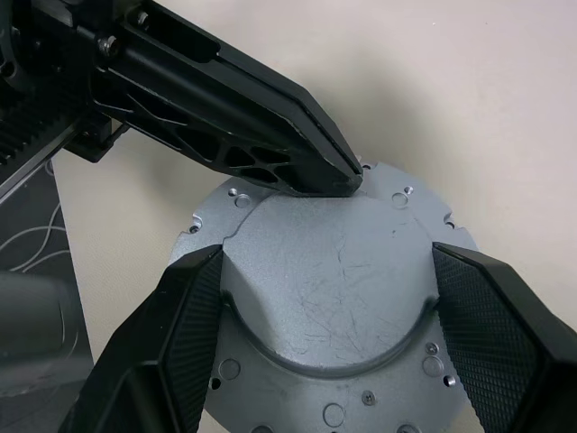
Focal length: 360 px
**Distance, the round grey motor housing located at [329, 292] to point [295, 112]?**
46 mm

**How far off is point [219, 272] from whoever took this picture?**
93 mm

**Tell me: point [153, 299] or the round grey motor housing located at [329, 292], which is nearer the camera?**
point [153, 299]

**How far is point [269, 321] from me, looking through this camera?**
89 mm

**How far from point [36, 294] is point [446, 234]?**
342 mm

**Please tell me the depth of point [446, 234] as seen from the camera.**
102 mm

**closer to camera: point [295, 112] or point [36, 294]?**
point [295, 112]

